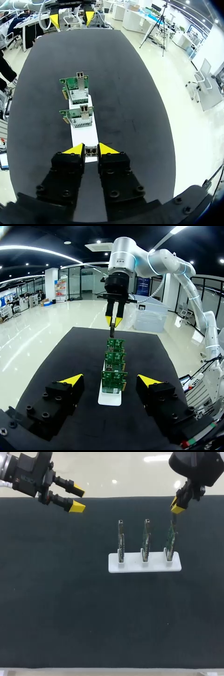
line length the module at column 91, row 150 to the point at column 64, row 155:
4.5 cm
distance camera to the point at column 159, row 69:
170.8 cm
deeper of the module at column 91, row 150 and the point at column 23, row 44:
the point at column 23, row 44
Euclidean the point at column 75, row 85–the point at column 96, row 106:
12.9 cm
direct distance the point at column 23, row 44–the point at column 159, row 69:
303.6 cm
